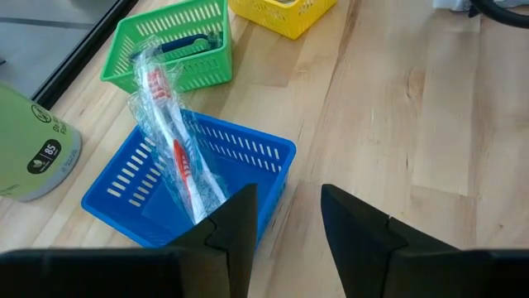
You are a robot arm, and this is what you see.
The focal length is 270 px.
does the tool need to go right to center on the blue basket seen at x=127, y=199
No.
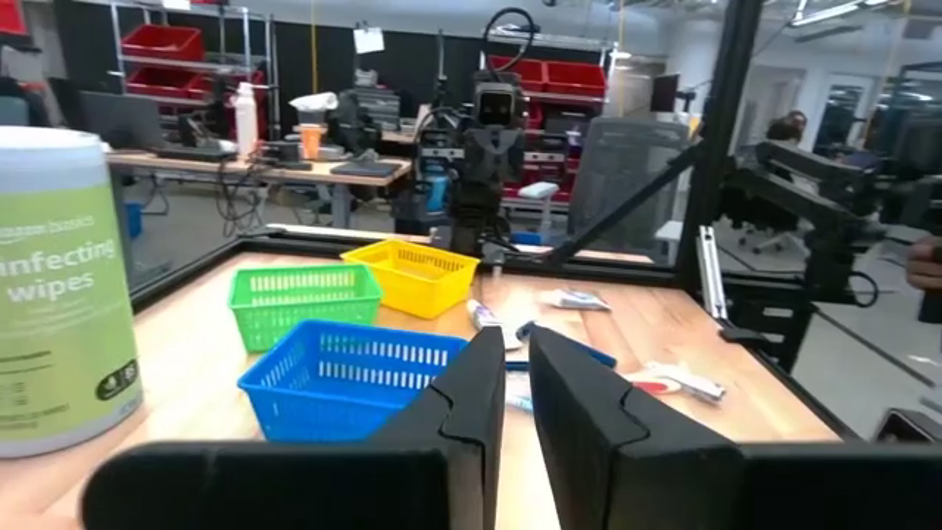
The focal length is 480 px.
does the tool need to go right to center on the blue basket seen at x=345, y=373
No.
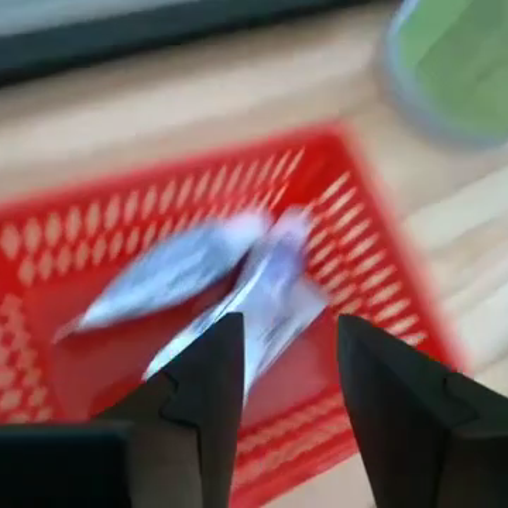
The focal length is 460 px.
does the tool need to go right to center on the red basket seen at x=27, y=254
No.
